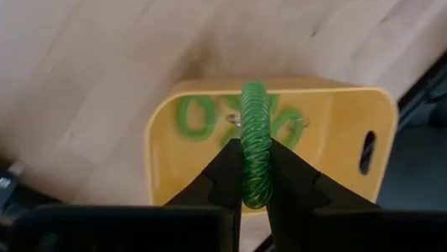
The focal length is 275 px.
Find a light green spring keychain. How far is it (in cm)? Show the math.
Location: (256, 117)
Opposite edges: (246, 83), (257, 209)
Span in pixels = √((257 − 246)² + (209 − 83)²) = 126 px
True span ≈ 4.6 cm
Distance = focal length × true span / span in pixels = 275 × 4.6 / 126 = 10.0 cm
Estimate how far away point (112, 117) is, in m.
0.266
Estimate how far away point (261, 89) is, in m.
0.105
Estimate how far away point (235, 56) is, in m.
0.266
